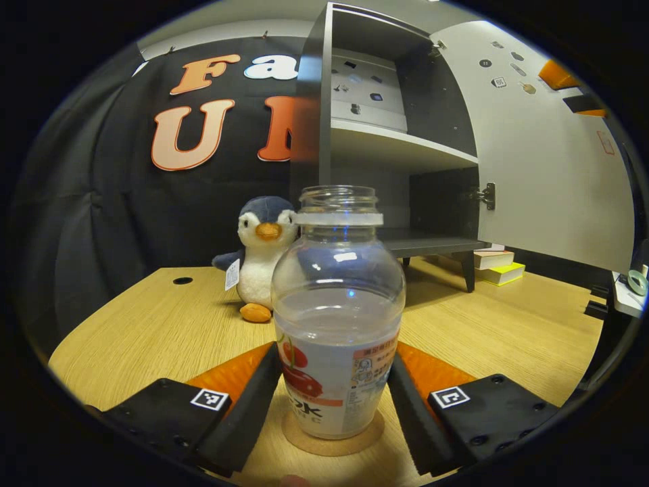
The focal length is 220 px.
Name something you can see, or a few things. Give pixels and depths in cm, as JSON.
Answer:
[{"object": "wooden table", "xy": [154, 325], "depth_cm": 26.0}, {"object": "plush penguin", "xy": [261, 260], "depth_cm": 33.8}]

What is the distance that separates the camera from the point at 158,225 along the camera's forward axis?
570mm

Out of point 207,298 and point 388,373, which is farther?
point 207,298

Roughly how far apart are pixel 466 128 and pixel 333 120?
323mm

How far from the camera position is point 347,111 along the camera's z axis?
1.628 feet

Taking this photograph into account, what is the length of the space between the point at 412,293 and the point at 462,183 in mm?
289

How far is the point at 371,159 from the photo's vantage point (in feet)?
1.379

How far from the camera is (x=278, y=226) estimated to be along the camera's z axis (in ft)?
1.042

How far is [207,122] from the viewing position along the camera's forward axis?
0.535 metres

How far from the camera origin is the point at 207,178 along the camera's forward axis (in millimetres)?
581

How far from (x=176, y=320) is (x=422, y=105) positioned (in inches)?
32.13

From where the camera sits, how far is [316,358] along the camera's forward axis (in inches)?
3.36

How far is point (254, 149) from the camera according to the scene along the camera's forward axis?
0.595 m

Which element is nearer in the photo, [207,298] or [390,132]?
[390,132]

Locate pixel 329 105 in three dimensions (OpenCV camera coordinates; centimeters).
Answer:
(0.6, -20.2, 22.7)

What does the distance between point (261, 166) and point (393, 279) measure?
25.00 inches

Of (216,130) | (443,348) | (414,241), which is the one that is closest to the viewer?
(443,348)

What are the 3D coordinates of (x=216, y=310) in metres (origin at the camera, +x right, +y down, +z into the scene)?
(-0.206, 0.143, 0.357)
